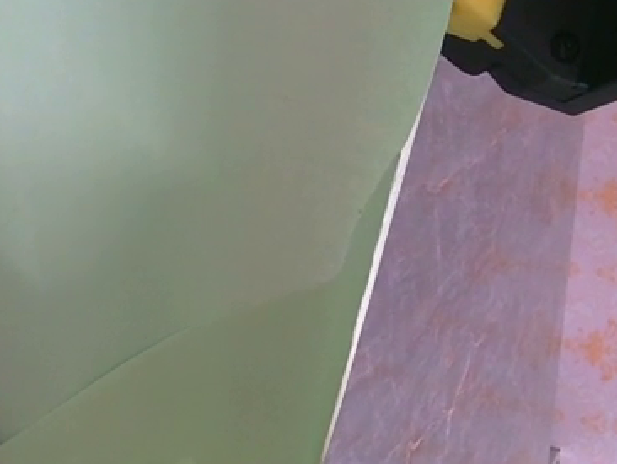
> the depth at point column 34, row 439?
8.3 centimetres
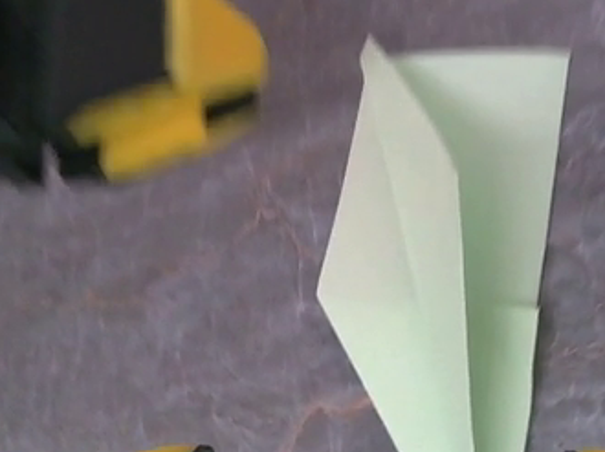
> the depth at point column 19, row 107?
20.6 centimetres
